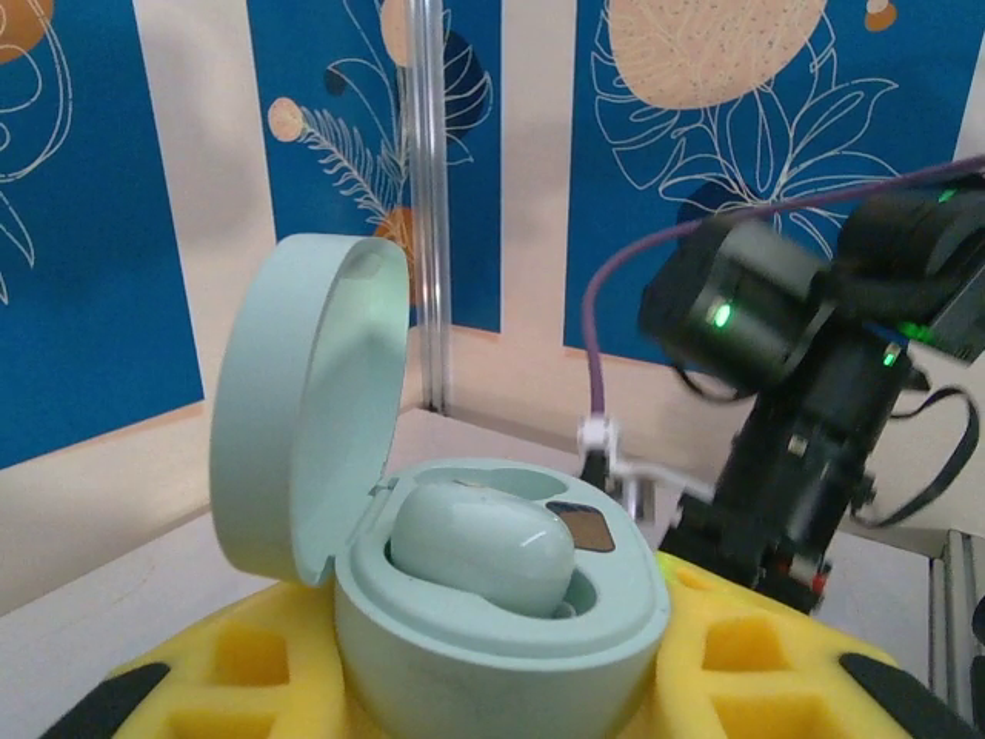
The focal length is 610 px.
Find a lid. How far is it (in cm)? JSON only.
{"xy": [336, 357], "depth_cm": 8.0}
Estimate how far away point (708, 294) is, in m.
0.255
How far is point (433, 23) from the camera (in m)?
0.844
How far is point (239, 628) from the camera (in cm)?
6.7
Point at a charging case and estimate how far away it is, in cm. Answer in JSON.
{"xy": [442, 662], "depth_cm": 5.4}
